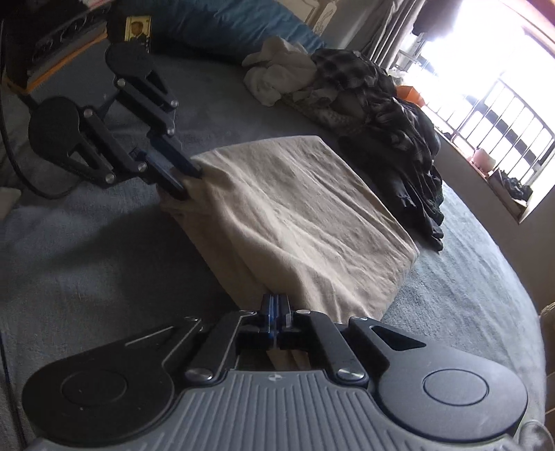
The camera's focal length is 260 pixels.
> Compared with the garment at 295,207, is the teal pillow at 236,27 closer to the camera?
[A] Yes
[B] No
B
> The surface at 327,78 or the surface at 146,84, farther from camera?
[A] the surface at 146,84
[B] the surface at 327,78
B
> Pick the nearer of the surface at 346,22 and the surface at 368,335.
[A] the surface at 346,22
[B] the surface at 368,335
B
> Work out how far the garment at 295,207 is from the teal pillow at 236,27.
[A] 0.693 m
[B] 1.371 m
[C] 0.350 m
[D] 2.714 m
A
